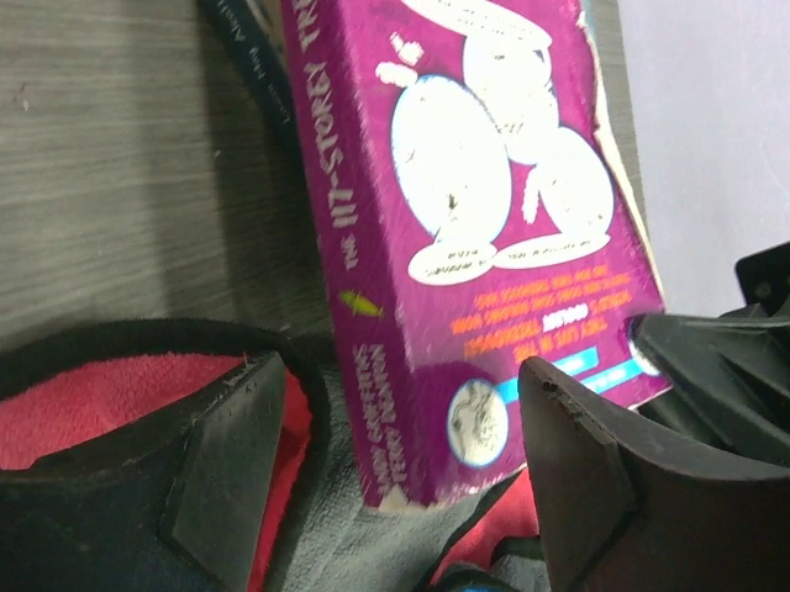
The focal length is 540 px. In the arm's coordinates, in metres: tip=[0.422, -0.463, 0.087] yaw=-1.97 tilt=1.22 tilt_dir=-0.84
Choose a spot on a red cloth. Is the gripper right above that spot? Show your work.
Red cloth: pixel (101, 395)
Going straight down, the gripper lands at: (399, 363)
Error right in the picture ≈ -0.059 m
Error up in the picture ≈ -0.009 m
Picture right, in the arm's axes = (cos(yaw), sin(yaw)) = (cos(-1.97), sin(-1.97)) = (-0.389, -0.921)
Picture up, in the arm's axes = (-sin(yaw), cos(yaw)) = (0.921, -0.389)
Move = error right * picture right + error up * picture up = -0.059 * (-0.389, -0.921) + (-0.009) * (0.921, -0.389) = (0.015, 0.058) m
Target = tip + move = (0.422, -0.463) + (0.015, 0.058) = (0.437, -0.405) m
Length of the move = sqrt(0.015^2 + 0.058^2) = 0.060 m
Lined up (within 0.02 m)? 0.060 >= 0.02, so no
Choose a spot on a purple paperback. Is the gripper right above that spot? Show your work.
Purple paperback: pixel (490, 271)
Going straight down, the gripper lands at: (399, 363)
Error right in the picture ≈ 0.016 m
Error up in the picture ≈ 0.025 m
Picture right, in the arm's axes = (cos(yaw), sin(yaw)) = (cos(-1.97), sin(-1.97)) = (-0.389, -0.921)
Picture up, in the arm's axes = (-sin(yaw), cos(yaw)) = (0.921, -0.389)
Move = error right * picture right + error up * picture up = 0.016 * (-0.389, -0.921) + 0.025 * (0.921, -0.389) = (0.017, -0.024) m
Target = tip + move = (0.422, -0.463) + (0.017, -0.024) = (0.439, -0.487) m
Length of the move = sqrt(0.017^2 + (-0.024)^2) = 0.029 m
Lined up (within 0.02 m)? 0.029 >= 0.02, so no
